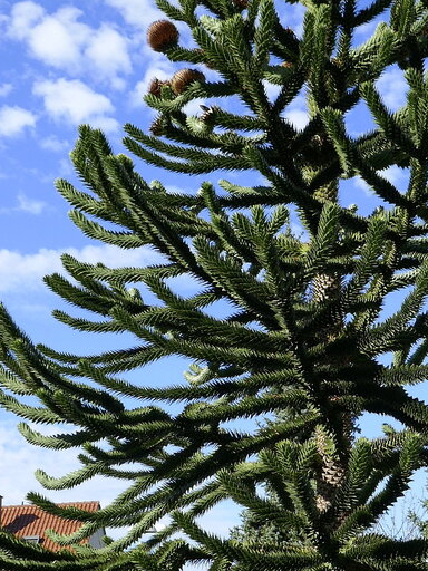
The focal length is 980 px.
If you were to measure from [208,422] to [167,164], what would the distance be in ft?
6.62

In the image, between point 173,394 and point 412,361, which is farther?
point 412,361

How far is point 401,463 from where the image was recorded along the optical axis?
15.1 ft

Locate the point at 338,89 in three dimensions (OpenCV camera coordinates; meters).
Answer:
(0.83, -1.28, 6.69)

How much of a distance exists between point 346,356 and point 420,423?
0.78 metres

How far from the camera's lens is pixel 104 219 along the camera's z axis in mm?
5948

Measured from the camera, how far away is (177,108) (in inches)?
271

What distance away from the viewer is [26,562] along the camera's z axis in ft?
17.8

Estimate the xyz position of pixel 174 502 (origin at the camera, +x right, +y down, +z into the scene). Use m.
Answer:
(-0.25, 1.34, 6.00)

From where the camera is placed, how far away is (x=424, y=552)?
4978 mm

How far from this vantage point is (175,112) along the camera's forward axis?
22.7ft

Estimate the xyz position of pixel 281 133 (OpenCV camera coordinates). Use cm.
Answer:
(42, -92, 618)

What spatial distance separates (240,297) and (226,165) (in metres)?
1.93

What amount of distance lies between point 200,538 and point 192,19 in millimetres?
3187

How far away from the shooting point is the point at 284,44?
6.65 m

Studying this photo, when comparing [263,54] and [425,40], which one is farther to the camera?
[425,40]

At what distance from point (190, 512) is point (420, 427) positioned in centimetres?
183

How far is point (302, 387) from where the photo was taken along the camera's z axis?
538 cm

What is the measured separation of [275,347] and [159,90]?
2.57 metres

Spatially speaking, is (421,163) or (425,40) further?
(425,40)

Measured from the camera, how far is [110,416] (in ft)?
17.2
